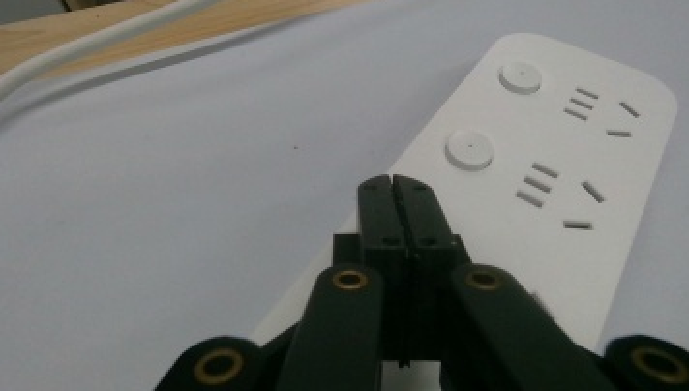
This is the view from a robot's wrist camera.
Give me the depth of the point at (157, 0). 27.1 centimetres.
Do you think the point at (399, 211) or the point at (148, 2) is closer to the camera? The point at (399, 211).
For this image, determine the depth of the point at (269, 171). 16.5 centimetres.
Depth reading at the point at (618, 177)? 12.3 centimetres.
